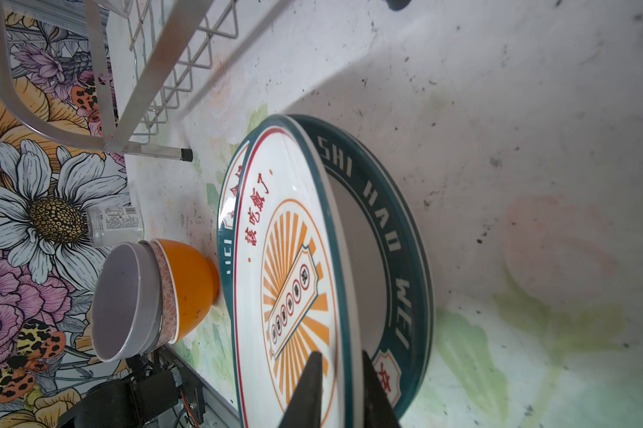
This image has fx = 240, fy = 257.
### I need to line up with the dish rack at 170,49. How far sideways?
3.3in to the left, approximately.

### How far would the fingers have to move in a straight line to touch the orange bowl at 191,268?
Around 9.6in, I'd say.

### Please estimate how far the dish rack at 170,49 lies ahead of the gripper tips along its pointing axis.
It's 3.6in.

